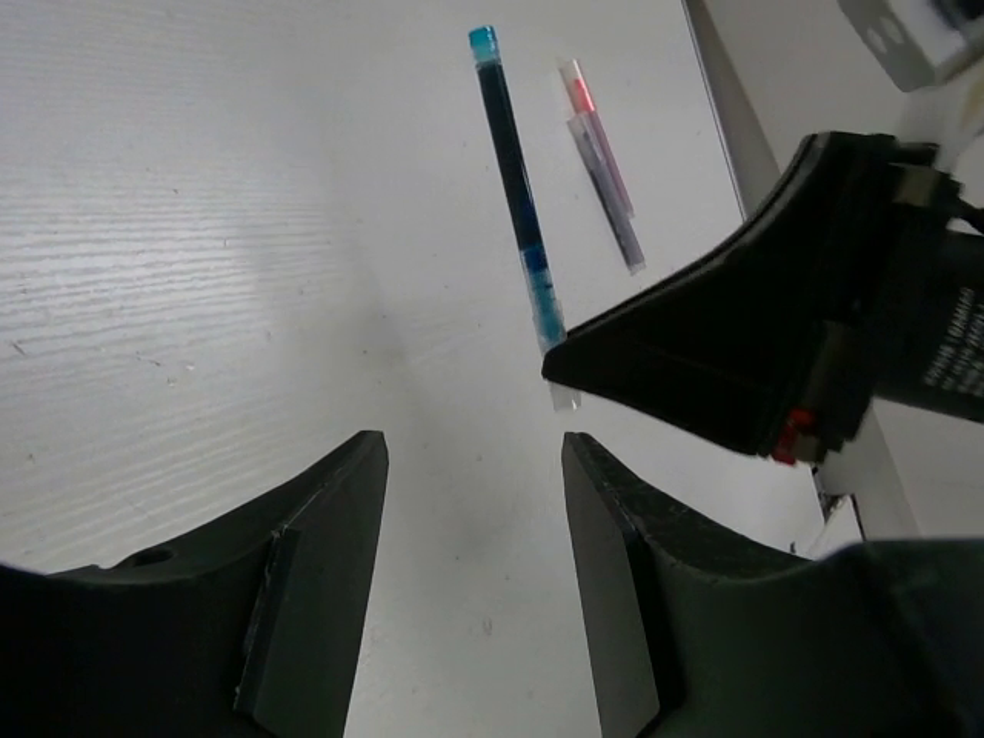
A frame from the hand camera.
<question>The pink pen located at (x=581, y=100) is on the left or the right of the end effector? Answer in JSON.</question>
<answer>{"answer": "right"}</answer>
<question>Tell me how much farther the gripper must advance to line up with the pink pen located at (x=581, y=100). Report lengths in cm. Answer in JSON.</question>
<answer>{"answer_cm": 34.1}</answer>
